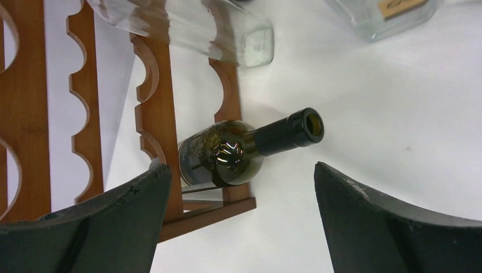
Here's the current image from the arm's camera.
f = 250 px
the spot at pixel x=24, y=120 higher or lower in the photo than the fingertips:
higher
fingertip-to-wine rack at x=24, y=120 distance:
15.4 centimeters
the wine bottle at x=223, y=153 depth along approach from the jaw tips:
6.7 centimeters
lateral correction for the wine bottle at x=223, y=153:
left
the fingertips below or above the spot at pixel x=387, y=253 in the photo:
above
